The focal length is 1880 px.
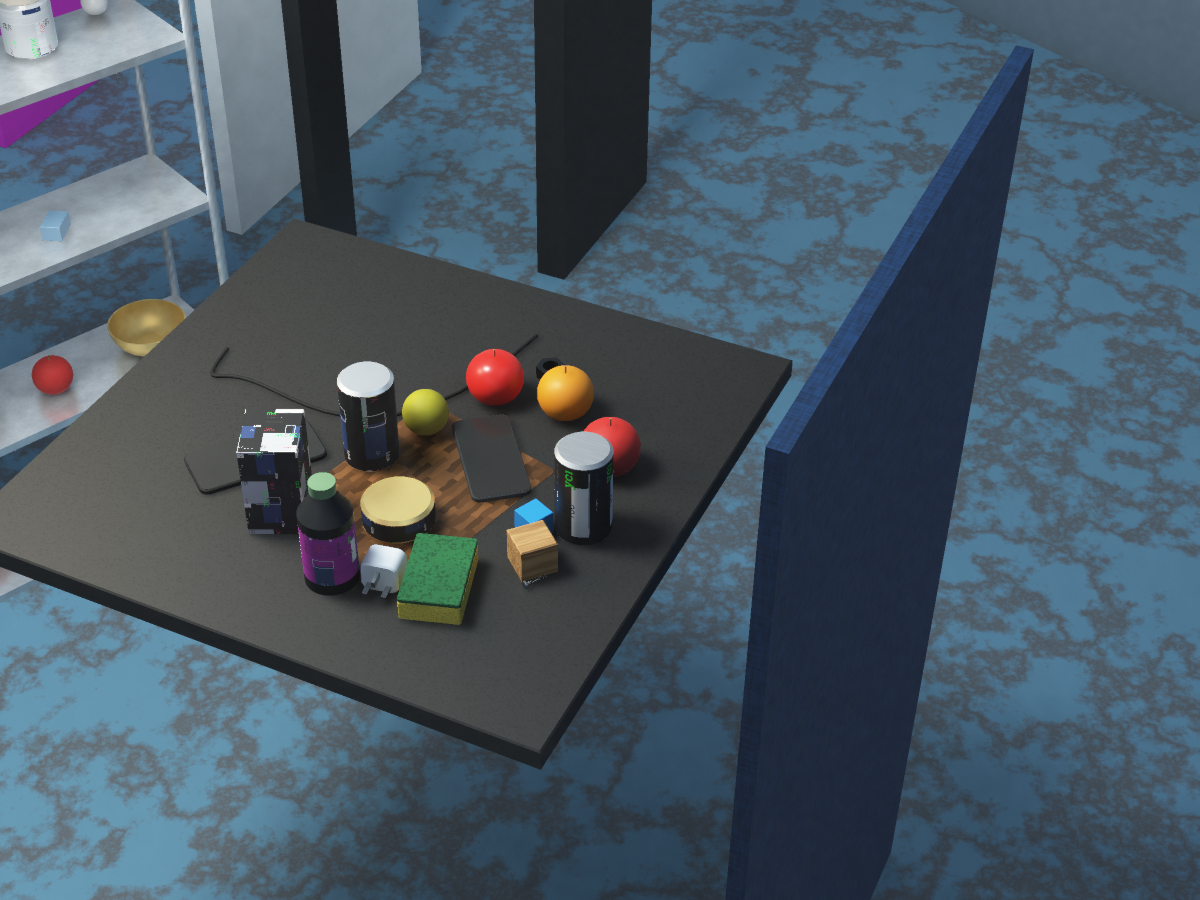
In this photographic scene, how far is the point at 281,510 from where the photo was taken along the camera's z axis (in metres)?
2.13

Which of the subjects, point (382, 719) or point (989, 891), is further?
point (382, 719)

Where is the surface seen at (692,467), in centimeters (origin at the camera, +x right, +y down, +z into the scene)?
(11.1, 2.1, 225.3)

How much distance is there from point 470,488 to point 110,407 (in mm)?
480

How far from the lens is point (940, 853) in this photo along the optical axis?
293.1cm

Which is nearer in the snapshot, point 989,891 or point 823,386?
point 823,386

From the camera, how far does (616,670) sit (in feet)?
10.56

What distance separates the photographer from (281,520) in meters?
2.14

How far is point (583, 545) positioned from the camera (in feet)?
7.02

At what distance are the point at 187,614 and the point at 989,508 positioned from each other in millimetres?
1905

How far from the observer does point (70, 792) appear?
3004 millimetres

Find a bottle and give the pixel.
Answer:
(327, 538)

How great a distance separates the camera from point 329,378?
7.796ft

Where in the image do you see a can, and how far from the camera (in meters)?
[368, 416], 2.178 meters

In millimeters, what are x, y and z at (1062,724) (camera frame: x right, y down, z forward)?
(773, 459, 3136)

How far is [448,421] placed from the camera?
2.31 meters

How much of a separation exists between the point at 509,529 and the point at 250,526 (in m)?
0.30

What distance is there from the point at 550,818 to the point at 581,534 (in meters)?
0.98

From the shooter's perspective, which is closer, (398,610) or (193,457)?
(398,610)
